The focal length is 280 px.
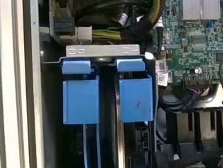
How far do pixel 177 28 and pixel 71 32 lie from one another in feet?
0.536

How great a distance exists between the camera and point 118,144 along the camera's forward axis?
18.0 centimetres

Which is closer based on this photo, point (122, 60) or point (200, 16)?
point (122, 60)

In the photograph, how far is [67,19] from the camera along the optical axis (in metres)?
0.182

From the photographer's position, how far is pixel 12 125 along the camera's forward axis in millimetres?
328

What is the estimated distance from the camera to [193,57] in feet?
1.029

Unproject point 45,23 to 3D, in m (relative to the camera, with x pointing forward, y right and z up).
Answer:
(0.178, -0.042, 0.039)

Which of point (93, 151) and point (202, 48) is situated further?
point (202, 48)

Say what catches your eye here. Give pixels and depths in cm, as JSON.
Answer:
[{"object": "disk", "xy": [135, 101], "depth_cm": 17.0}]

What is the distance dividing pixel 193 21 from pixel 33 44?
0.684 ft

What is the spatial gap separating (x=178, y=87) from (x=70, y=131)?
0.518 feet

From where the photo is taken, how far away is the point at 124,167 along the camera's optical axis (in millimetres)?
177

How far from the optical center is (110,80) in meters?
0.188

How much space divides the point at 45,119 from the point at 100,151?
69mm

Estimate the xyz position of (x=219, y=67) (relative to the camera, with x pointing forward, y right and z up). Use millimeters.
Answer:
(296, 117, 18)

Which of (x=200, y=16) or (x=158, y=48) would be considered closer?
(x=158, y=48)

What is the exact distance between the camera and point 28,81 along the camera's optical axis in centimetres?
15.3

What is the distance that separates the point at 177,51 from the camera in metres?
0.312
